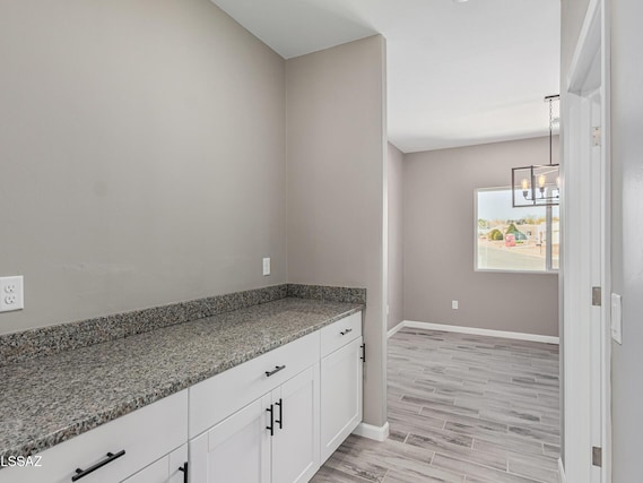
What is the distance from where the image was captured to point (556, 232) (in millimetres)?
4941

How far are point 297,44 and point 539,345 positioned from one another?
454 cm

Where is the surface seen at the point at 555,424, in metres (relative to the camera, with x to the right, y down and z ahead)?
(1.68, 1.32, 2.79)

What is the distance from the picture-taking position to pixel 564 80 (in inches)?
77.8

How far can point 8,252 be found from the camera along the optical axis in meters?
1.25

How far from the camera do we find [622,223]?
97 cm

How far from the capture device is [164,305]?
6.02ft

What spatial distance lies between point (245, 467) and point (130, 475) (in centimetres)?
55

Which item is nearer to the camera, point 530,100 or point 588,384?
point 588,384

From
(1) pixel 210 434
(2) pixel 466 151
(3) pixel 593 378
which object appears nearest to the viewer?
(1) pixel 210 434

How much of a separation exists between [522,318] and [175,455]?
200 inches

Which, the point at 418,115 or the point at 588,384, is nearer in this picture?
the point at 588,384

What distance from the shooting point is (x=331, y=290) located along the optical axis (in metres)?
2.64

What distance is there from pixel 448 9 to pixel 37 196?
2341mm

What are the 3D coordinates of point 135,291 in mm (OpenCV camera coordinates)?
(-863, 230, 1708)

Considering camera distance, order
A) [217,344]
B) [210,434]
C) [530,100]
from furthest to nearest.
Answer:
1. [530,100]
2. [217,344]
3. [210,434]

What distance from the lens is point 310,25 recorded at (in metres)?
2.41

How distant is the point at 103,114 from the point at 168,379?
45.4 inches

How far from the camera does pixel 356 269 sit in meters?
2.57

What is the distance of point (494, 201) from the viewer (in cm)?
531

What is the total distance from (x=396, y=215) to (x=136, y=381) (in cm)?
478

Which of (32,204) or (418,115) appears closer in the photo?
(32,204)

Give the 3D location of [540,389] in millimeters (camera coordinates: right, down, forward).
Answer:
(1948, 1320, 3445)
